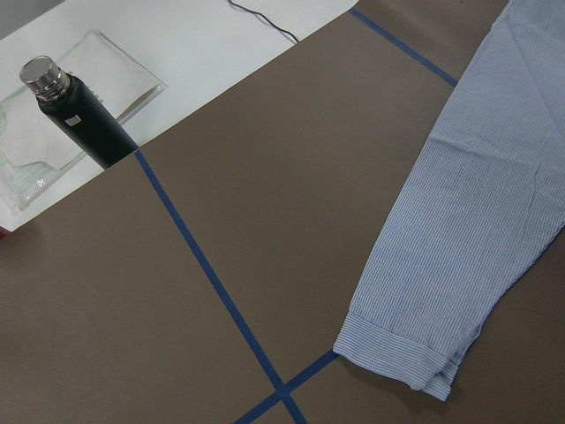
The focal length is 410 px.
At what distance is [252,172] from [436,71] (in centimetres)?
28.8

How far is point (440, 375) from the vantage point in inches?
15.51

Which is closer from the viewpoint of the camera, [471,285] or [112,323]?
[471,285]

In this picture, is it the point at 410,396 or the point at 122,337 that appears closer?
the point at 410,396

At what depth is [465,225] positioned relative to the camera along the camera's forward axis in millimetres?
460

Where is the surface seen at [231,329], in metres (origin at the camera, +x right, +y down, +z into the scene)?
(-0.057, 0.129, 0.459)

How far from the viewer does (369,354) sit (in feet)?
1.36

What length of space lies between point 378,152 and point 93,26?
31.27 inches

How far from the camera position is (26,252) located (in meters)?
0.56

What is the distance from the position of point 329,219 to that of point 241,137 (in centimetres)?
18.3

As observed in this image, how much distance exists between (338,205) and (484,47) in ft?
1.01

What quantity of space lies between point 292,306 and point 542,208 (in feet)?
0.97

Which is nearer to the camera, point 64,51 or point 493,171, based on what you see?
point 493,171

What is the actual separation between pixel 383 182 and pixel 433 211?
6.9 centimetres

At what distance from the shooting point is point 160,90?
0.81m

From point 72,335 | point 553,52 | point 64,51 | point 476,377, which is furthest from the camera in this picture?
point 64,51

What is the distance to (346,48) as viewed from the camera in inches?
24.26

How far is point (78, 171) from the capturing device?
75.4 cm

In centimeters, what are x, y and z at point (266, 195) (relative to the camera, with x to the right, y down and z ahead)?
(-2.2, -2.4, 52.9)

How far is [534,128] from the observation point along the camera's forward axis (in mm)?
495

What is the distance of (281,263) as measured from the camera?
0.48 metres

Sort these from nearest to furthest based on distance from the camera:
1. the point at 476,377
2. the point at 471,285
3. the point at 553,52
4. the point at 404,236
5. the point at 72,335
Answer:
the point at 476,377 < the point at 471,285 < the point at 404,236 < the point at 72,335 < the point at 553,52

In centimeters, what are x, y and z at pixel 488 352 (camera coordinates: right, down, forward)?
(20.0, 13.5, 39.9)
